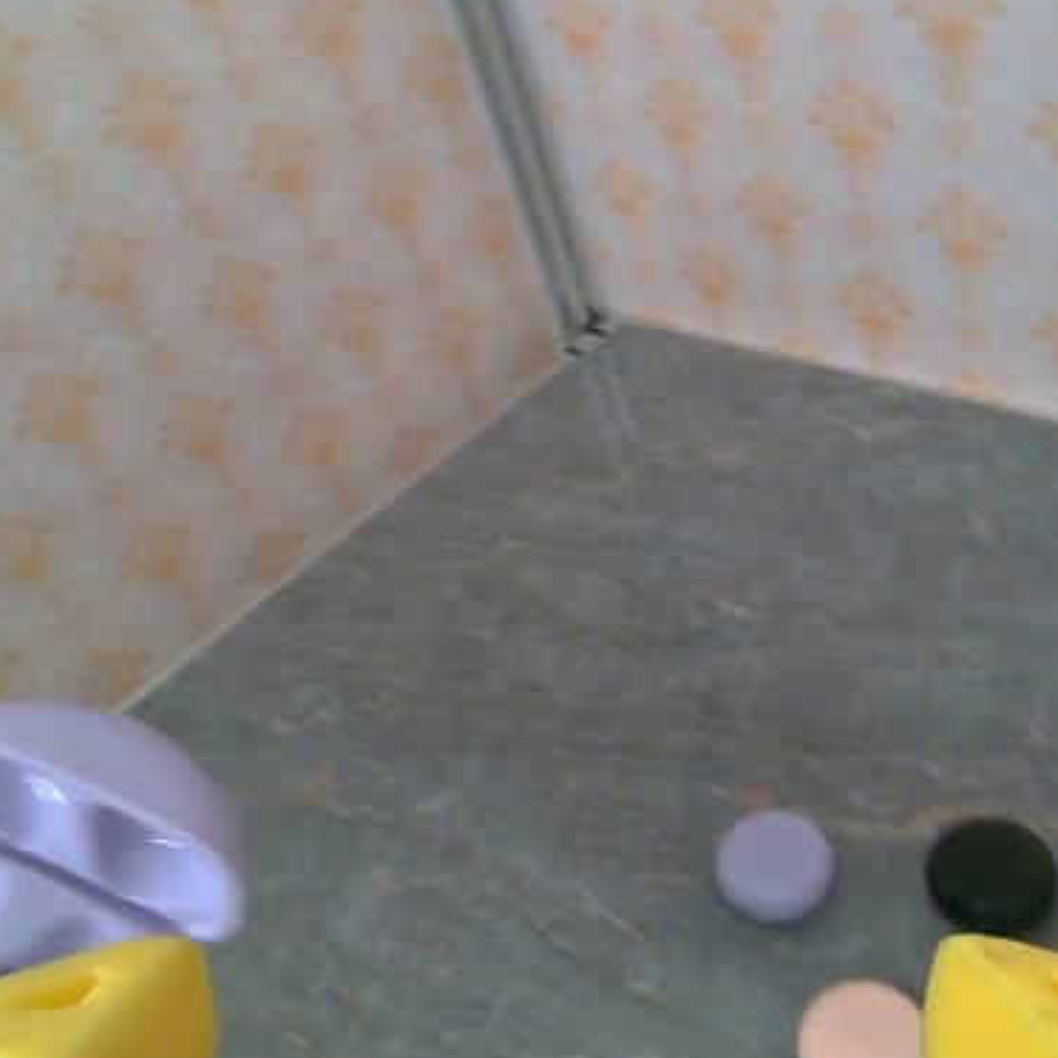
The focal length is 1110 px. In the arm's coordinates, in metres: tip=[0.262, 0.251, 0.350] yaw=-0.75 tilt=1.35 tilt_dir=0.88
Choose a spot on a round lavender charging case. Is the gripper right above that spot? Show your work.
Round lavender charging case: pixel (83, 835)
Where the gripper would land: below the image
Gap right in the image ~ -0.067 m
Gap up in the image ~ 0.036 m
Image right, in the arm's axes = (cos(yaw), sin(yaw)) = (cos(-0.75), sin(-0.75)) = (0.732, -0.682)
Image up, in the arm's axes = (-sin(yaw), cos(yaw)) = (0.682, 0.732)
Move = gap right * image right + gap up * image up = -0.067 * (0.732, -0.682) + 0.036 * (0.682, 0.732) = (-0.024, 0.072) m
Target = tip + move = (0.262, 0.251) + (-0.024, 0.072) = (0.238, 0.323) m
Length of the move = sqrt((-0.024)**2 + 0.072**2) = 0.076 m
Lined up (within 0.02 m)? 0.076 >= 0.02, so no
